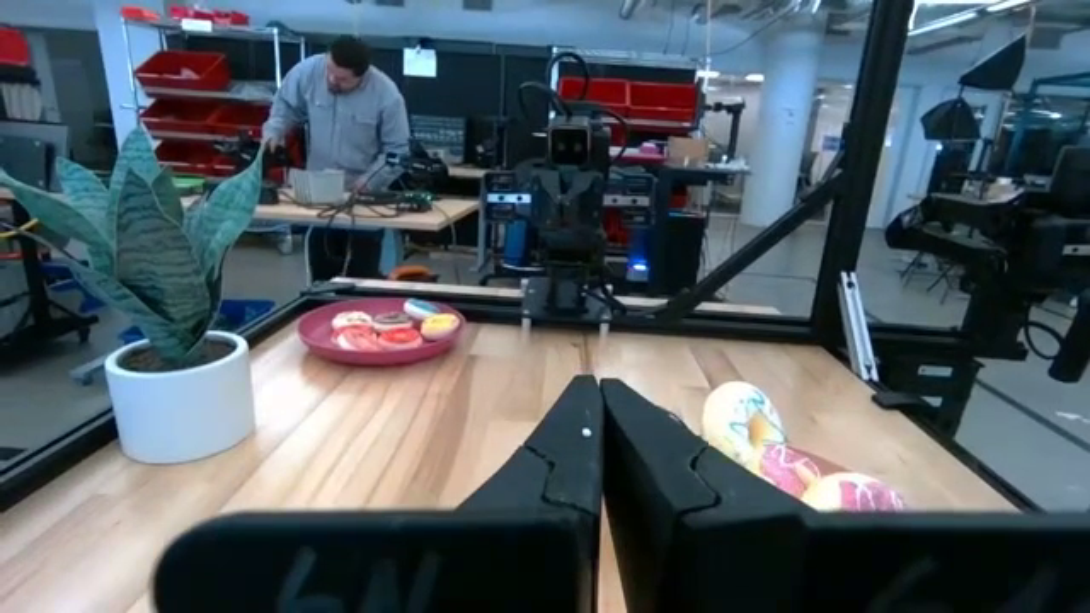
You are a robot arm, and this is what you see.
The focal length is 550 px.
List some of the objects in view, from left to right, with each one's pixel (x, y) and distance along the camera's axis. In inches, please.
- red plastic bin: [164, 114], 172.3 in
- potted snake plant: [183, 392], 16.1 in
- red plastic bin: [188, 70], 172.1 in
- red plastic bin: [232, 120], 172.0 in
- metal shelving unit: [244, 91], 168.7 in
- red plate: [315, 326], 25.9 in
- wooden workbench: [327, 435], 18.6 in
- donut: [349, 338], 24.6 in
- donut: [384, 322], 27.3 in
- donut: [394, 339], 25.6 in
- donut: [418, 309], 28.4 in
- donut: [435, 327], 26.6 in
- wooden workbench: [447, 210], 93.1 in
- red plastic bin: [648, 101], 142.9 in
- donut: [738, 419], 15.5 in
- donut: [785, 467], 13.9 in
- donut: [843, 491], 11.9 in

